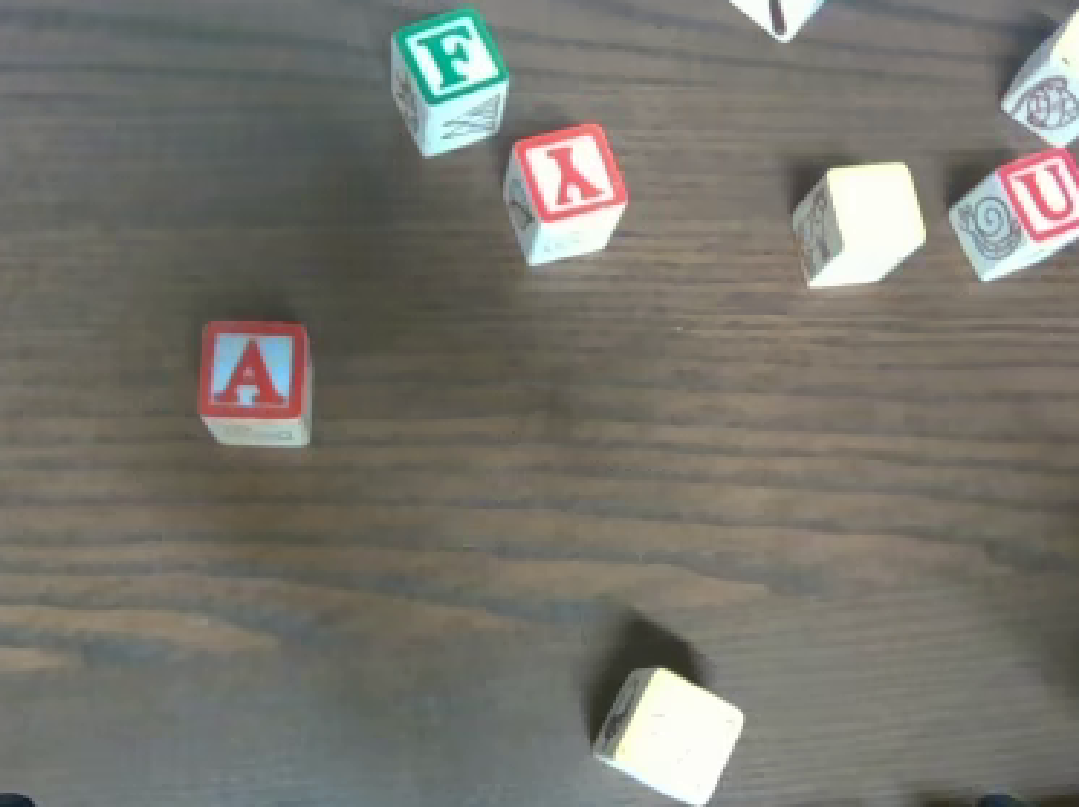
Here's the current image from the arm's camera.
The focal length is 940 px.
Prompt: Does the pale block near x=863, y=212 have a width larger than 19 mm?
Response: Yes

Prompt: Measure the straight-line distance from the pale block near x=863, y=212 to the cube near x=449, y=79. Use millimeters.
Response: Somewhere around 142 mm.

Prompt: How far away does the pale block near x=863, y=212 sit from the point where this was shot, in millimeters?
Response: About 308 mm.

